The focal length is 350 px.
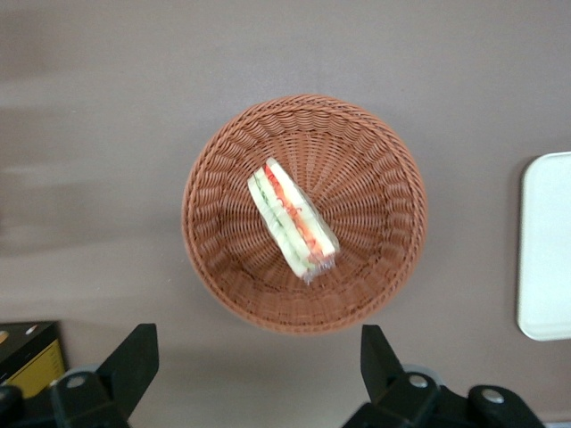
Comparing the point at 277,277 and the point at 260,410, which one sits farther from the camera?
the point at 260,410

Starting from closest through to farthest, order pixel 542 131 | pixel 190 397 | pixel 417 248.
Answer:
pixel 417 248 < pixel 542 131 < pixel 190 397

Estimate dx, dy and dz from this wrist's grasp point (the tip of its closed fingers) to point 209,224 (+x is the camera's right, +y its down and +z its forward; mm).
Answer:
(-88, -45, 279)

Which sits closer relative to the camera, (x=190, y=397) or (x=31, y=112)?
(x=31, y=112)

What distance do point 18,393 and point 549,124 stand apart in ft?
1.86

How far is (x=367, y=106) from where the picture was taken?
0.44 m

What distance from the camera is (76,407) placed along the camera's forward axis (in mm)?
92

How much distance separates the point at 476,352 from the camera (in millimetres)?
510

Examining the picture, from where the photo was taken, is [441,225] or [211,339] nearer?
[441,225]

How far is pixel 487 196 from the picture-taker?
0.46 meters

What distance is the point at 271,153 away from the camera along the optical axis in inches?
17.25

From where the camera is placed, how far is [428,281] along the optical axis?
1.599 feet

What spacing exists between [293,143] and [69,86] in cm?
29.5

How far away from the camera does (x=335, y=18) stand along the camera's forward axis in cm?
41.9

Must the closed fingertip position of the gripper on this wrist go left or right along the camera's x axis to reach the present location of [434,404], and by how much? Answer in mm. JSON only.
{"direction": "right", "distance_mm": 53}

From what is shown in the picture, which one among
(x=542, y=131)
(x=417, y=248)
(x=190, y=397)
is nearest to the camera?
(x=417, y=248)

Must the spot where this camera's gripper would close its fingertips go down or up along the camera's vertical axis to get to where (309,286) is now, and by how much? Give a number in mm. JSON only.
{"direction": "down", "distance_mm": 41}

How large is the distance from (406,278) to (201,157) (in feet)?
0.94

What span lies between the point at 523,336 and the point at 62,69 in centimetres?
72.8

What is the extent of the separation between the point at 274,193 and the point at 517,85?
338mm

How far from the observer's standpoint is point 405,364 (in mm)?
514

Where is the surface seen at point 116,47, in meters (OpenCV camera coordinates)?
(-0.213, -0.213, 0.427)

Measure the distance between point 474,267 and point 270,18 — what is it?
427 millimetres

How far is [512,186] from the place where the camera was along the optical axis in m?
0.46

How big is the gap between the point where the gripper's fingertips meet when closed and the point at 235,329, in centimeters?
36.4

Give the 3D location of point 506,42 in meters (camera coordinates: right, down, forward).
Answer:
(0.269, -0.217, 0.424)

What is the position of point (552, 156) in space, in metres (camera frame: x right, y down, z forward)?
(0.345, -0.081, 0.448)
